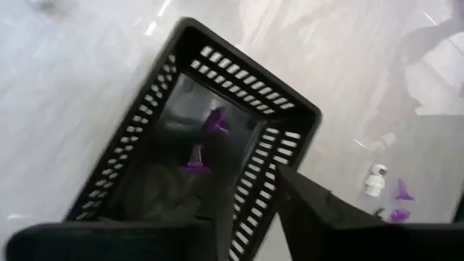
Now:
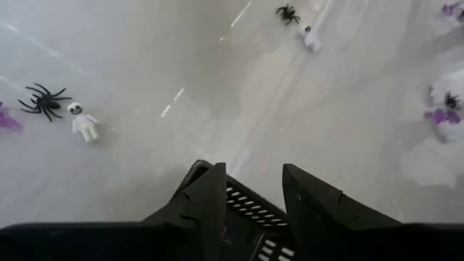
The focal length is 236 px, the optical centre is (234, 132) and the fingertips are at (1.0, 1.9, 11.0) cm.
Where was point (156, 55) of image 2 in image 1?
out of view
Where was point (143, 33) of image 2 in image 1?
out of view
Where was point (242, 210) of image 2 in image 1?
[240, 95]
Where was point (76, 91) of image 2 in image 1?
out of view
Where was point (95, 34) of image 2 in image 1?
out of view
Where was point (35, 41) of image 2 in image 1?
out of view
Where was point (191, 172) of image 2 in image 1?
[177, 34]
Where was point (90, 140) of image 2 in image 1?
[39, 2]
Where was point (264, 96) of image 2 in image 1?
out of view
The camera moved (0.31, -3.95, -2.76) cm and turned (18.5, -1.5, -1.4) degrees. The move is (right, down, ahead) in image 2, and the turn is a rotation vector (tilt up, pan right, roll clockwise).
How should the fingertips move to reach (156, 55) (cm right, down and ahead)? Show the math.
Same point in image 1: out of view, so can't triangulate
Estimated depth ≈ 23.3 cm
Right of the camera = (x - centre x) · depth / focal length = (156 - 234) · 23.3 / 236 = -7.7 cm
Down from the camera = (y - centre y) · depth / focal length = (55 - 132) · 23.3 / 236 = -7.6 cm
From the fingertips = (right, down, depth) - fingertips = (-7.7, -7.6, 23.3) - (1.0, 1.9, 11.0) = (-8.7, -9.5, 12.3) cm
Between the fingers? no
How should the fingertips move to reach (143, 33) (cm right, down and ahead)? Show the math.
Same point in image 1: out of view, so can't triangulate
Estimated depth ≈ 23.3 cm
Right of the camera ≈ -9.1 cm
Down from the camera ≈ -9.9 cm
From the fingertips = (right, down, depth) - fingertips = (-9.1, -9.9, 23.3) - (1.0, 1.9, 11.0) = (-10.1, -11.8, 12.3) cm
Between the fingers? no
